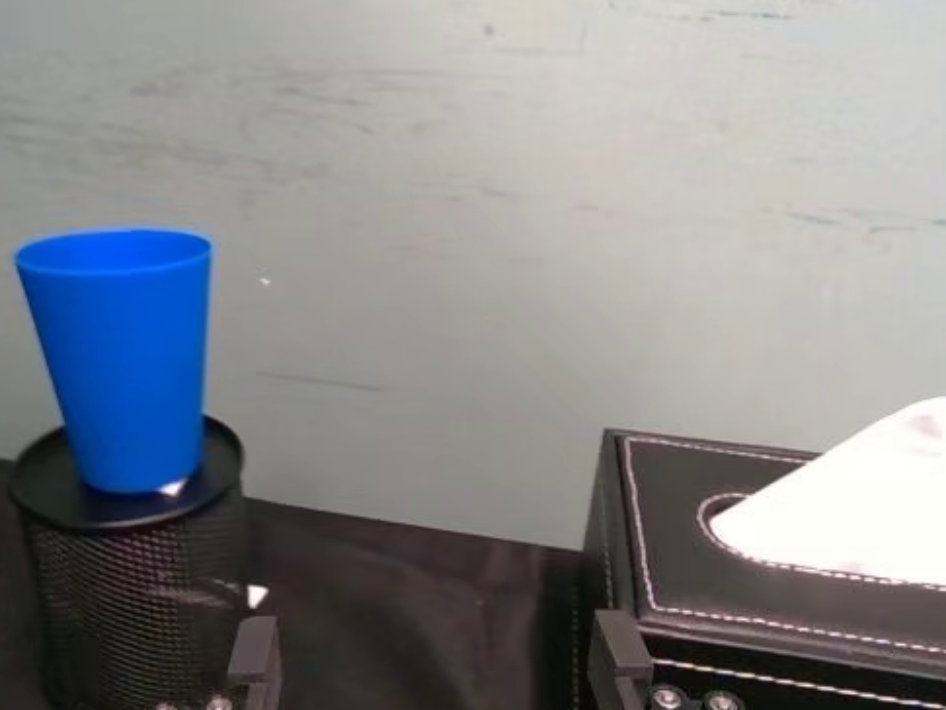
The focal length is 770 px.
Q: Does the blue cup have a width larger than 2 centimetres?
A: Yes.
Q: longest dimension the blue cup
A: 9.5 centimetres.
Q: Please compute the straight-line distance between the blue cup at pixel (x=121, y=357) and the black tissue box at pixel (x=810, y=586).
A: Approximately 22.8 centimetres.
